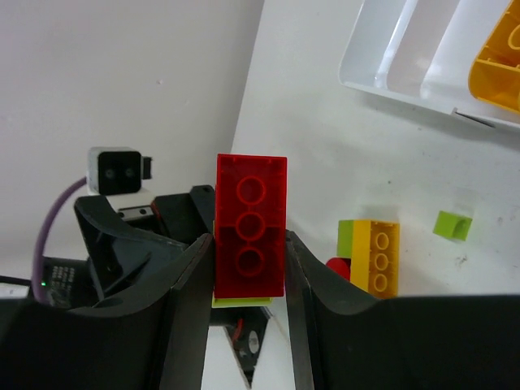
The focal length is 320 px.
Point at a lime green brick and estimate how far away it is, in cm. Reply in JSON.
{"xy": [450, 225], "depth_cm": 20.1}
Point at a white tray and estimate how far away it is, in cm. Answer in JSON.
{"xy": [412, 49], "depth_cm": 23.2}
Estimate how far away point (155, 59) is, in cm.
64.8
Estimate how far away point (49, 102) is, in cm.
59.9
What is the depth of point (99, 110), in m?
0.635
